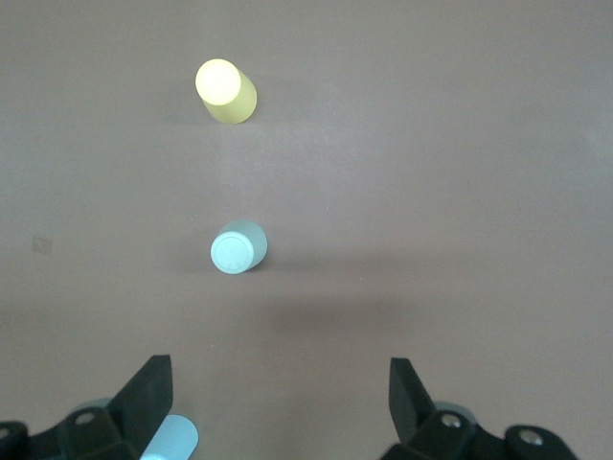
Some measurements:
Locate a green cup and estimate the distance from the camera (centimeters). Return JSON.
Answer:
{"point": [238, 246], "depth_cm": 48.2}
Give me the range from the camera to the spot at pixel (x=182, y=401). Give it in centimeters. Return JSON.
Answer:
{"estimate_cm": 59.5}
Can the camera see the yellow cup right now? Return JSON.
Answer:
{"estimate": true}
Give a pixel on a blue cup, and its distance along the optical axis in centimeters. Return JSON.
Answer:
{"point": [170, 439], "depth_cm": 54.1}
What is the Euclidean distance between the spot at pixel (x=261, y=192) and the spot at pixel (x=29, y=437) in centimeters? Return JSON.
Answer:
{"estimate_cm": 46.5}
